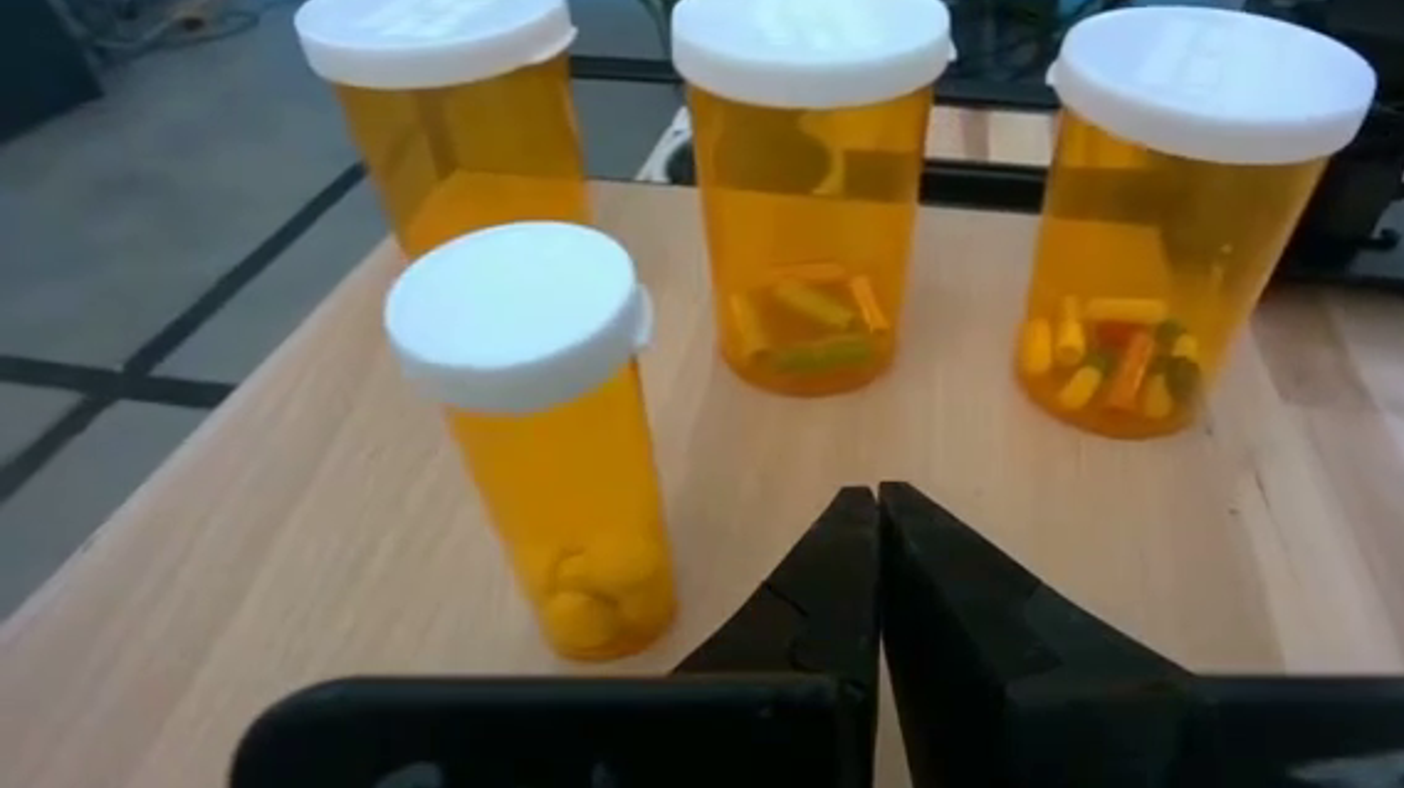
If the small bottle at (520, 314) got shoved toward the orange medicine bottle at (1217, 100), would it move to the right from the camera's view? yes
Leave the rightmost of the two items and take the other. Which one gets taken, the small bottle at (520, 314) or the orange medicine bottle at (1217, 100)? the small bottle
